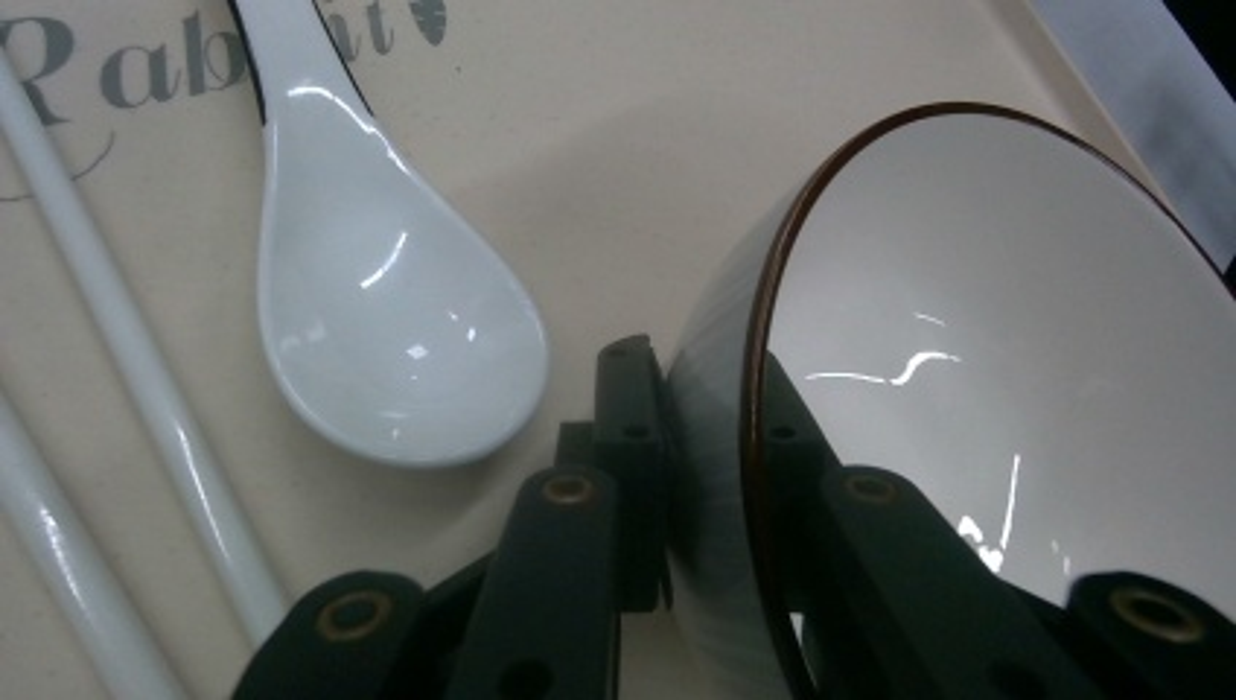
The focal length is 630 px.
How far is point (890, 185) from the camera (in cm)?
13.0
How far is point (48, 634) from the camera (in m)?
0.08
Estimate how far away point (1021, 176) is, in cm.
13.4
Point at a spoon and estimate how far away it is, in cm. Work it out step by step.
Pixel: (383, 313)
Endpoints: (257, 306), (424, 182)
Size in pixels = sqrt((424 - 257)^2 + (306 - 182)^2) = 208 px
Real size ≈ 3.7 cm
Distance = focal length * real size / size in pixels = 630 * 3.7 / 208 = 11.2 cm
